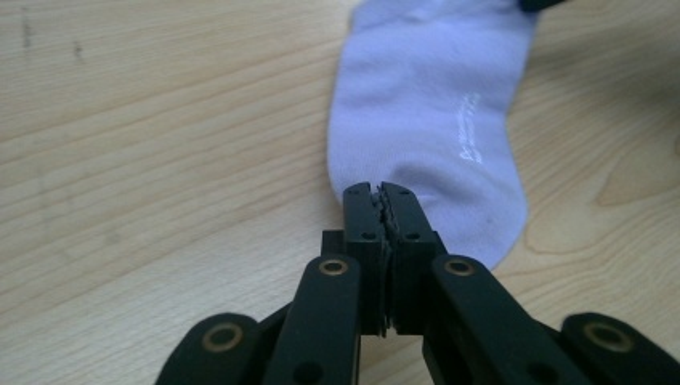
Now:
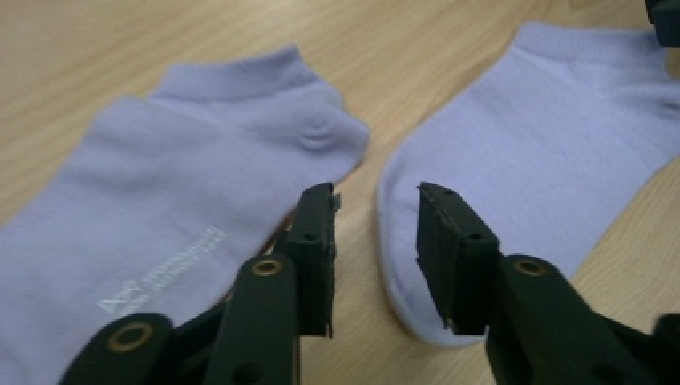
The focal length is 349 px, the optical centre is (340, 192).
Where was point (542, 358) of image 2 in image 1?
on the gripper
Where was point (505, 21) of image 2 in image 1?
out of view
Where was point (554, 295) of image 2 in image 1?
on the gripper
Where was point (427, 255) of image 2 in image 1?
on the gripper
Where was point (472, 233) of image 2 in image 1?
on the gripper
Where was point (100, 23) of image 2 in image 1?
out of view
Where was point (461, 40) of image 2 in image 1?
out of view
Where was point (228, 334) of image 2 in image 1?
on the gripper
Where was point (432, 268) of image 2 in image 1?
on the gripper
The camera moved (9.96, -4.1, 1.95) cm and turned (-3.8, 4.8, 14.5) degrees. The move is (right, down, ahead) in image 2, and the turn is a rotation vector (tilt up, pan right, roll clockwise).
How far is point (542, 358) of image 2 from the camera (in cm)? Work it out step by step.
Same point in image 1: it moves with the camera, so can't triangulate
Estimated depth ≈ 5.0 cm
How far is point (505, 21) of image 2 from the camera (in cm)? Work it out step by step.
Same point in image 1: out of view, so can't triangulate
Estimated depth ≈ 18.5 cm
